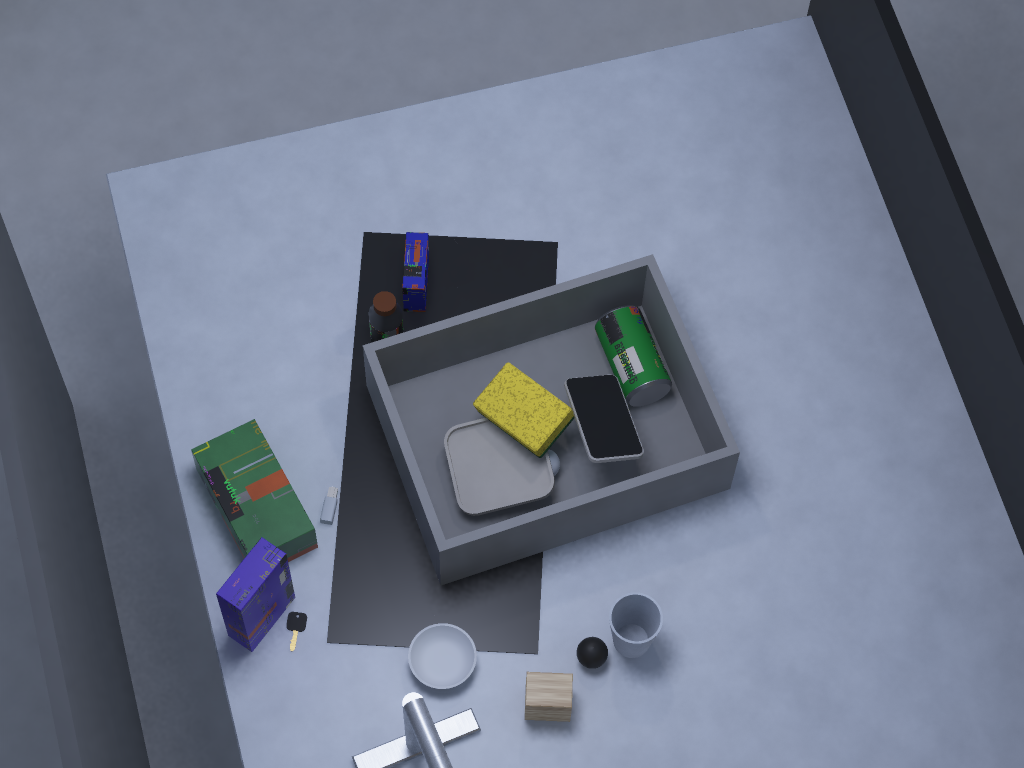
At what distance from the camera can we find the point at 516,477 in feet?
9.68

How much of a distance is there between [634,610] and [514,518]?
194 mm

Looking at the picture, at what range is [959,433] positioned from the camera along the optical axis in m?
3.03

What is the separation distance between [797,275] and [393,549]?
67.6 centimetres

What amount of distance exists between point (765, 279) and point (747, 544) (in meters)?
0.39

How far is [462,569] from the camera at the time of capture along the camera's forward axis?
290.2 cm

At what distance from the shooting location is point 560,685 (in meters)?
2.81

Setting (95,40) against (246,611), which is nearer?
(246,611)

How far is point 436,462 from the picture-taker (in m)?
3.00

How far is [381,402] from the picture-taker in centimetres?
293.0

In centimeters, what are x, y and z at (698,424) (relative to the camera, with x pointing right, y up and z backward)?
(24.4, -5.3, -299.6)

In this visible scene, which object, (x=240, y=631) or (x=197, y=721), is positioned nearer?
(x=240, y=631)

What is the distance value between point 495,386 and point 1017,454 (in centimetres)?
66.8

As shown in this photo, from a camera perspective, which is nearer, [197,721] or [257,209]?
[257,209]

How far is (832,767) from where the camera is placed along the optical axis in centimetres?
283.6

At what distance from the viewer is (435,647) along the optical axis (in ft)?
9.47

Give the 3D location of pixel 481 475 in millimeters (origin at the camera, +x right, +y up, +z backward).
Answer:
(-39, -118, -2958)
